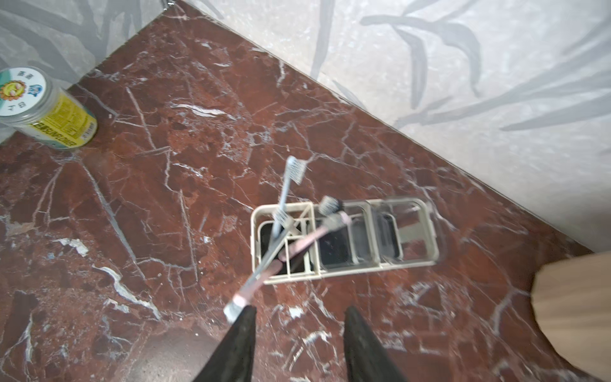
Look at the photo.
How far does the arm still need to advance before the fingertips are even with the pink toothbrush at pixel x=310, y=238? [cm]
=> Still 12.0cm.
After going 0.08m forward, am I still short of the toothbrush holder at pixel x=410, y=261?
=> yes
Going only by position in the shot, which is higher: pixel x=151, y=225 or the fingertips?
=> Pixel x=151, y=225 is higher in the shot.
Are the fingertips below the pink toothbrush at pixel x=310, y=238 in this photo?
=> Yes.
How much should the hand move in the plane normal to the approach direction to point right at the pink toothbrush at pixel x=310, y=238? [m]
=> The gripper should go 0.012m to the right and 0.054m down.
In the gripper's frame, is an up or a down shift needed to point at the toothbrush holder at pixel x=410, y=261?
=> Move the gripper down.
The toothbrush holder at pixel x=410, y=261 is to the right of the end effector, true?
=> yes
